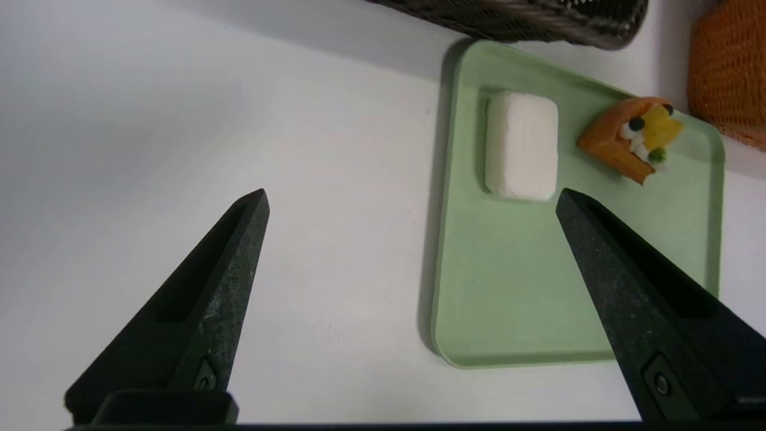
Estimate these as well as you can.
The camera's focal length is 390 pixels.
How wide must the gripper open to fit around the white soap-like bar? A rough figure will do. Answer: 6 cm
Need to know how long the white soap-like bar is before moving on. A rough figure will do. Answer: 9 cm
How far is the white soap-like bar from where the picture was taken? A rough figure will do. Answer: 31 cm
